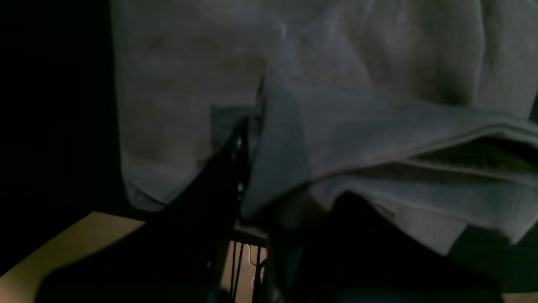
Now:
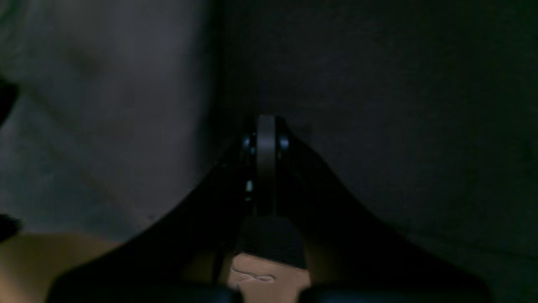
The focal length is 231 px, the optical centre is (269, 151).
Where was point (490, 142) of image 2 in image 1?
out of view
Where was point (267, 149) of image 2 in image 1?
moved
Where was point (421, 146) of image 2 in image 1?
out of view
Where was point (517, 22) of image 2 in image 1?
out of view
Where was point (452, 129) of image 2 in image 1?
out of view
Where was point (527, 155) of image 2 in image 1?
out of view
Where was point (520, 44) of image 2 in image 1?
out of view
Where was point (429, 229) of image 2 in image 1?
out of view
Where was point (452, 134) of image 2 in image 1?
out of view
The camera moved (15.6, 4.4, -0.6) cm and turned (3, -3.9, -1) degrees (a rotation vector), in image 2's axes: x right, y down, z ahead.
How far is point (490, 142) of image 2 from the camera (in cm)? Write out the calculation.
Match in image 1: out of view, so can't triangulate
Depth ≈ 13.6 cm
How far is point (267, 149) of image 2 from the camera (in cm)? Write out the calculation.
Match in image 1: it moved, so can't triangulate
Depth ≈ 9.3 cm
